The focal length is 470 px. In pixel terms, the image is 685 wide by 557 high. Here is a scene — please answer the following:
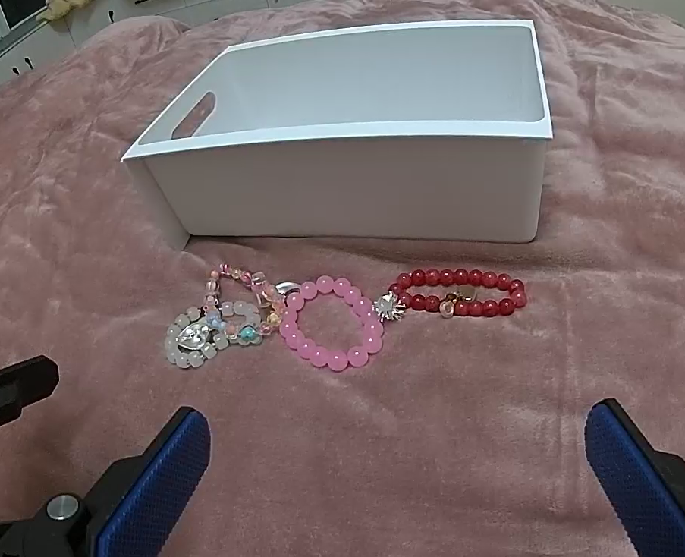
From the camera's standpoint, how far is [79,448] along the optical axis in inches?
10.43

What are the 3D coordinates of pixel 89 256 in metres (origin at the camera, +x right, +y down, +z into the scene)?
(-0.232, -0.019, 0.381)

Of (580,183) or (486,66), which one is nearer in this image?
(580,183)

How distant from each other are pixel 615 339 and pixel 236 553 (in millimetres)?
233

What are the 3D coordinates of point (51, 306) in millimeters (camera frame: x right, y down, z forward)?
(-257, 25, 352)

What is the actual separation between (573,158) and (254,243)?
0.264 metres

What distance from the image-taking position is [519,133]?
220 millimetres

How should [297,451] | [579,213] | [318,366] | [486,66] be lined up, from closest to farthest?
1. [297,451]
2. [318,366]
3. [579,213]
4. [486,66]

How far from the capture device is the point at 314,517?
8.22 inches

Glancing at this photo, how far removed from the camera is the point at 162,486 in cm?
8.5

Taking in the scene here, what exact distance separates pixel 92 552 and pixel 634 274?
11.76 inches

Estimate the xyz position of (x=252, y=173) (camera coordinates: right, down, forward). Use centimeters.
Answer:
(-6.0, -6.9, 30.2)

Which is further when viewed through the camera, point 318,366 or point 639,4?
point 639,4

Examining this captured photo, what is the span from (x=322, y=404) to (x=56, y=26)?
2.300 meters

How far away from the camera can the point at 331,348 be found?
27.8 centimetres

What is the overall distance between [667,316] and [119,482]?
272 millimetres

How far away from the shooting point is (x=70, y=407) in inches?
11.30

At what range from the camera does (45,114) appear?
0.571 meters

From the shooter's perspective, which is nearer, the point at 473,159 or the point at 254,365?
the point at 473,159

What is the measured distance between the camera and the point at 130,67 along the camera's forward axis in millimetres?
669

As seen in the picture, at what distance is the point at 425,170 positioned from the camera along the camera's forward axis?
264mm

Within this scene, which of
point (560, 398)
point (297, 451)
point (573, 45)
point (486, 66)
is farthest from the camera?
point (573, 45)

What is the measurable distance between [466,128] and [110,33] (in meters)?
0.790
